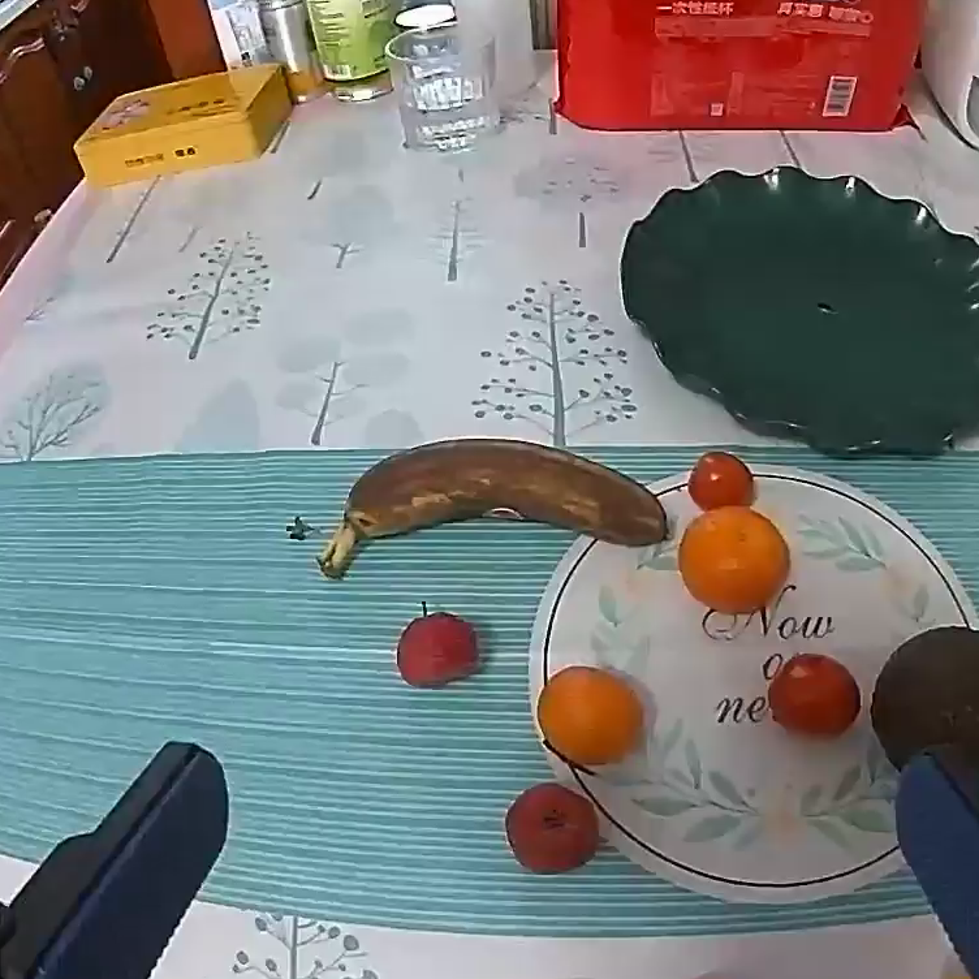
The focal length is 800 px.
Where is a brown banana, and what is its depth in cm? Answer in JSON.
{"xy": [423, 486], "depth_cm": 35.3}
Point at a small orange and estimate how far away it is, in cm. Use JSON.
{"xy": [734, 556], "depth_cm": 32.1}
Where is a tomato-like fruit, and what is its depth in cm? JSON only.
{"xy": [814, 691], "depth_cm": 29.4}
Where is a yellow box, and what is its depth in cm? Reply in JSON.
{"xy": [220, 116], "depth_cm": 55.4}
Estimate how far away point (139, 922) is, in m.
0.08
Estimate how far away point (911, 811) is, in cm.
10.7
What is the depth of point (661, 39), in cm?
49.1
